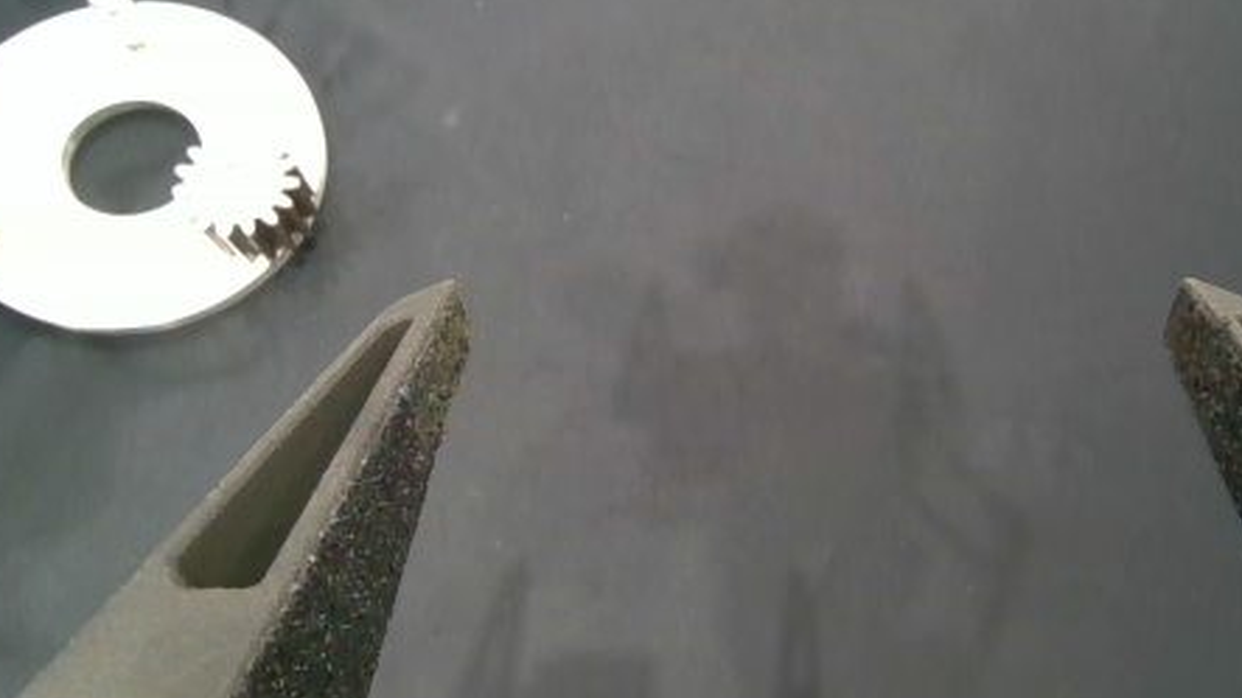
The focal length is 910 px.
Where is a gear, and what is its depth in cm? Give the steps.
Position in the image: (245, 194)
Edges: (239, 252), (249, 155)
Apparent span = √((249 − 239)² + (252 − 155)²) = 98 px
True span ≈ 3.6 cm
Distance from the camera = focal length × true span ÷ apparent span = 910 × 3.6 ÷ 98 = 33.4 cm
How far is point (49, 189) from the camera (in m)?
0.339
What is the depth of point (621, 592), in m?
0.336
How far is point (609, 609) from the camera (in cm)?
33.4
